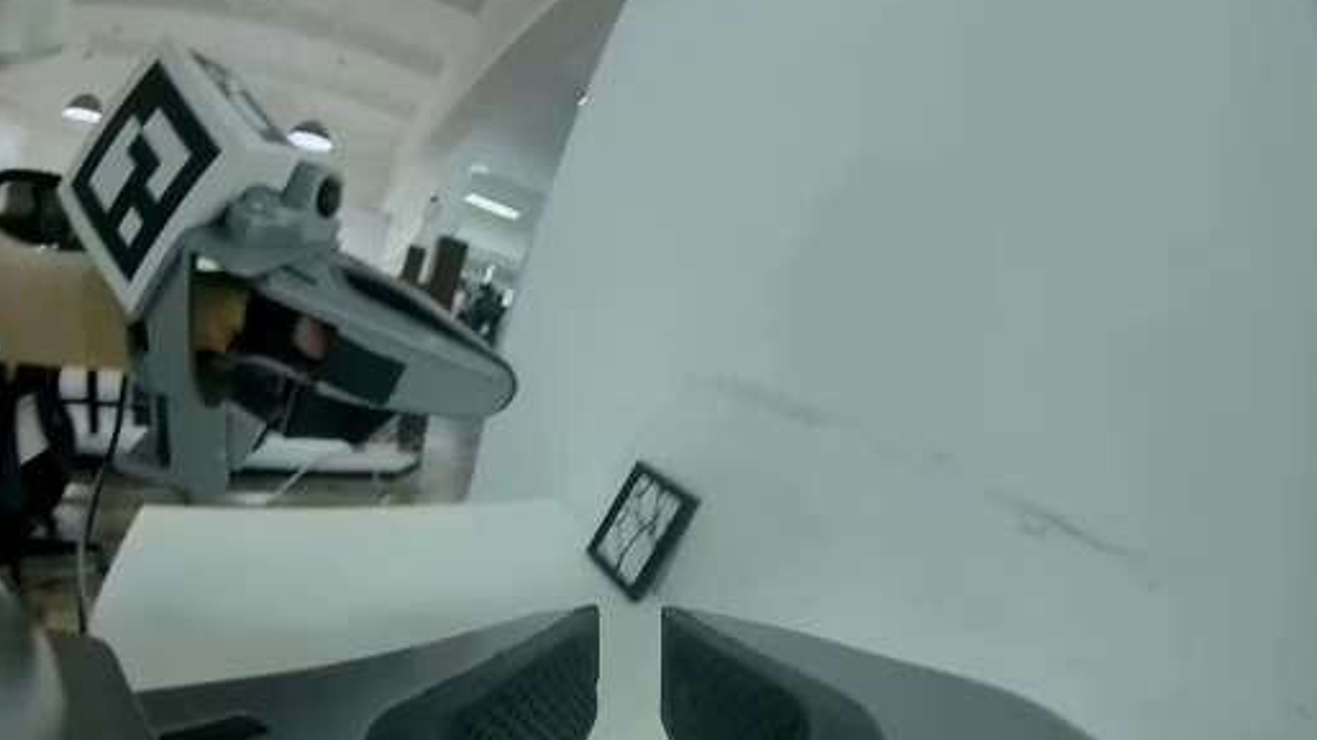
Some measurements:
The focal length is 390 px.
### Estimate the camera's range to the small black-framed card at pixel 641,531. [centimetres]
47.6 cm

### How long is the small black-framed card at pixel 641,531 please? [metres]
0.147 m

